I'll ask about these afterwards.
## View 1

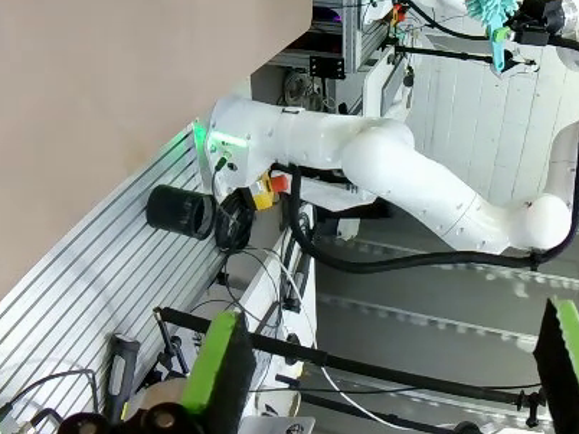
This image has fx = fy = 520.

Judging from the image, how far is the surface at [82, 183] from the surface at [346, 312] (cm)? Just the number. 284.5
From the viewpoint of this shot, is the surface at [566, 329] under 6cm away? Nope
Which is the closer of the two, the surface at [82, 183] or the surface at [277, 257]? surface at [82, 183]
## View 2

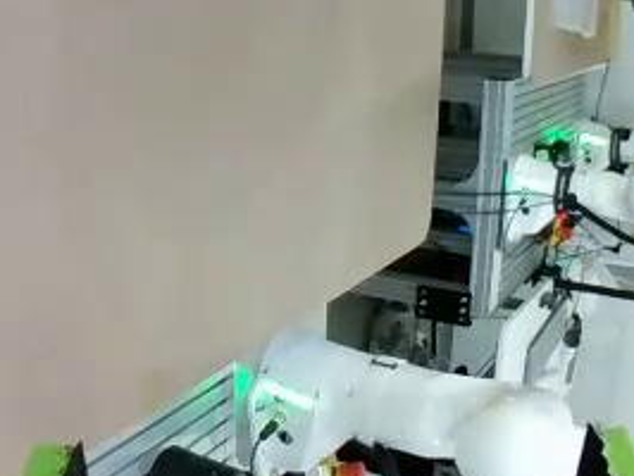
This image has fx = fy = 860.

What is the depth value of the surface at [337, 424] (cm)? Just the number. 104.2
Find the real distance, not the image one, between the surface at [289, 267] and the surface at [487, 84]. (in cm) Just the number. 124.7
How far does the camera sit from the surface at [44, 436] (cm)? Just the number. 59.6
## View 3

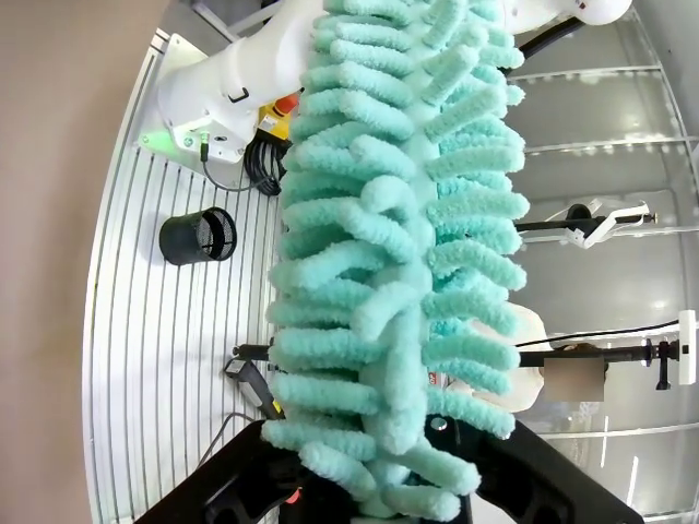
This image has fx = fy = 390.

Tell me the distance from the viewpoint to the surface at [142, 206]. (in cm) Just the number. 44.4
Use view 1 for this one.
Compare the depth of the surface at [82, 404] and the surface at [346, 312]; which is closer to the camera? surface at [82, 404]
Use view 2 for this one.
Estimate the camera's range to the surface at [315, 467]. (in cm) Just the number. 116.0
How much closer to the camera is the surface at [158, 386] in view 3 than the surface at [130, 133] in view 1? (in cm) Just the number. 17.5
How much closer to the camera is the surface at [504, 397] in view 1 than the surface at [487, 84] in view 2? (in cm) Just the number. 137.7
